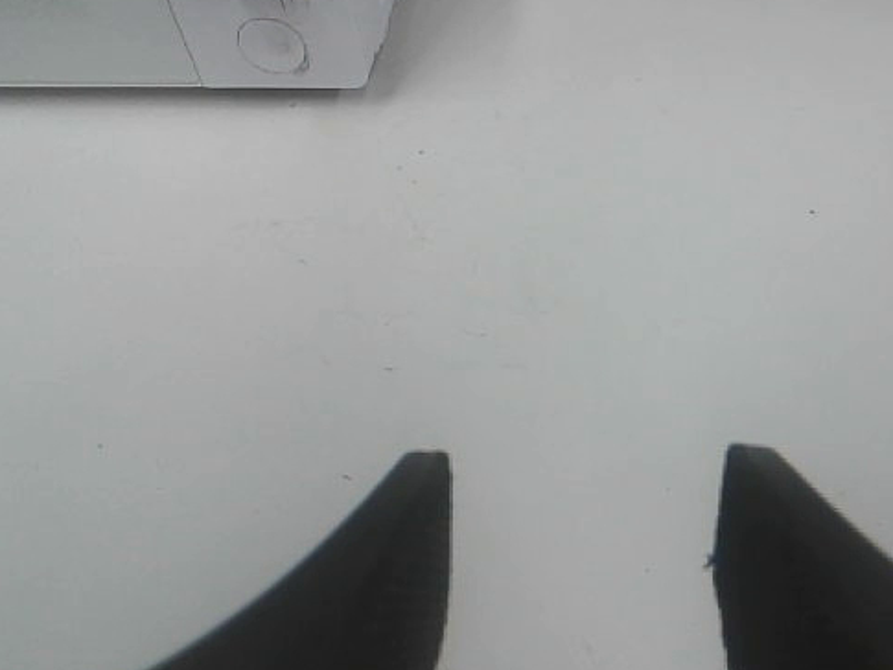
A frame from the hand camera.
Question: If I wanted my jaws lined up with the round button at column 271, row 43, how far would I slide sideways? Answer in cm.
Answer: Best guess: 15.9 centimetres left.

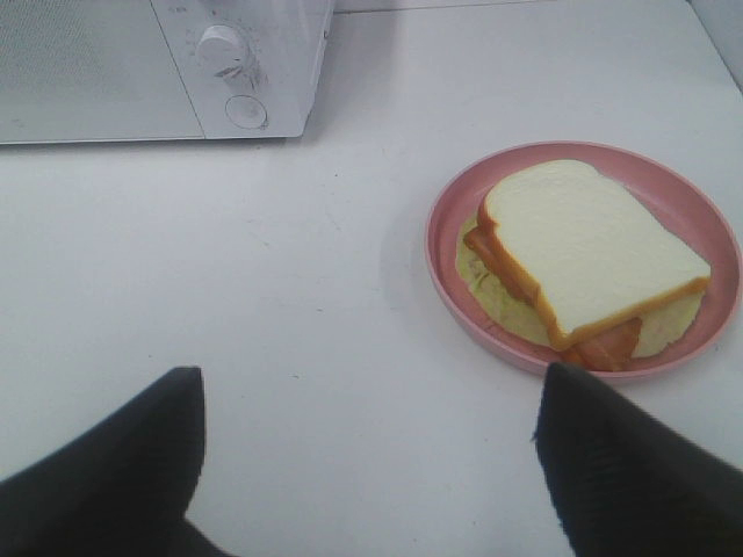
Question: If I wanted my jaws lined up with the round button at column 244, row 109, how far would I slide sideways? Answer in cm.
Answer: Best guess: 10.2 centimetres left.

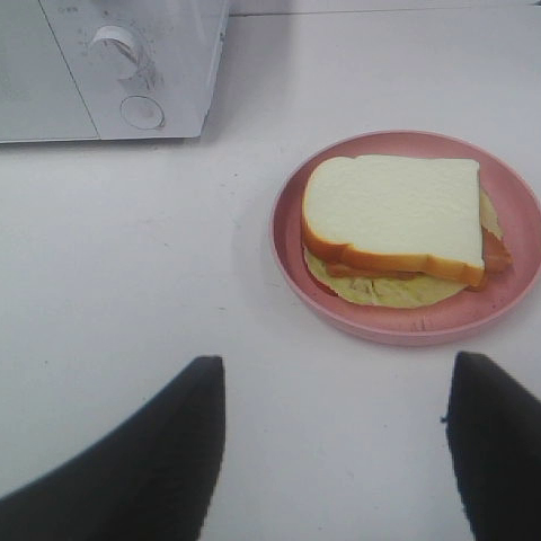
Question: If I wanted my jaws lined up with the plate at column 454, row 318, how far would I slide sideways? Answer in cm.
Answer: Best guess: 9.1 centimetres right.

